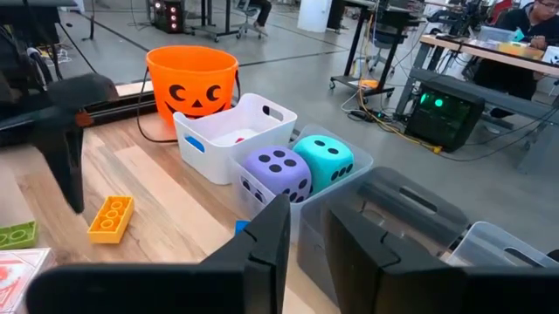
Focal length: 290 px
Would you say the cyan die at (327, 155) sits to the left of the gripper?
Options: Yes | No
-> No
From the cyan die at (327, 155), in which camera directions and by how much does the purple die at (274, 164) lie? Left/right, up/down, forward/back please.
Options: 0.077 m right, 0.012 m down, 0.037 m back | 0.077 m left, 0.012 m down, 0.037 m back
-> 0.077 m left, 0.012 m down, 0.037 m back
